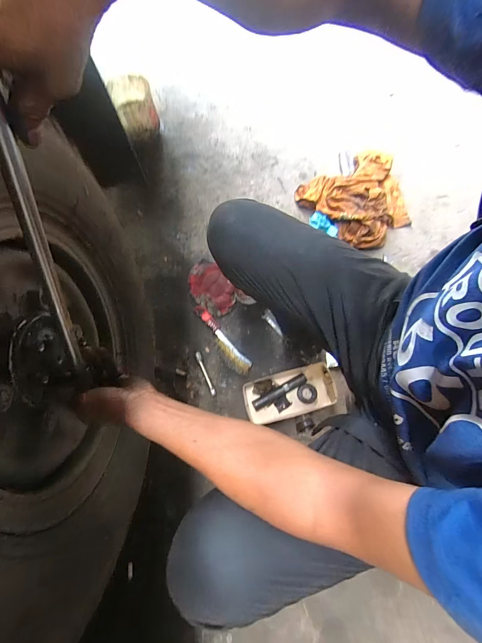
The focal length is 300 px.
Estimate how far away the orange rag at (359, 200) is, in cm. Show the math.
Edges: (299, 207), (392, 157)
Actual size parallel to the image plane ≈ 33.4 cm
Apparent size = sqrt((392 - 299)^2 + (207 - 157)^2) = 106 px
Distance from the camera = focal length * actual size / apparent size = 300 * 33.4 / 106 = 94.5 cm
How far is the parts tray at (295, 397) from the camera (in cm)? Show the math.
Edges: (245, 408), (334, 382)
Actual size parallel to the image plane ≈ 24.3 cm
Apparent size = sqrt((334 - 245)^2 + (408 - 382)^2) = 93 px
Distance from the camera = focal length * actual size / apparent size = 300 * 24.3 / 93 = 78.4 cm
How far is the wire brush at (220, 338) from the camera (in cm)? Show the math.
Edges: (194, 309), (248, 372)
Actual size parallel to the image plane ≈ 23.5 cm
Apparent size = sqrt((248 - 194)^2 + (372 - 309)^2) = 83 px
Distance from the camera = focal length * actual size / apparent size = 300 * 23.5 / 83 = 84.9 cm
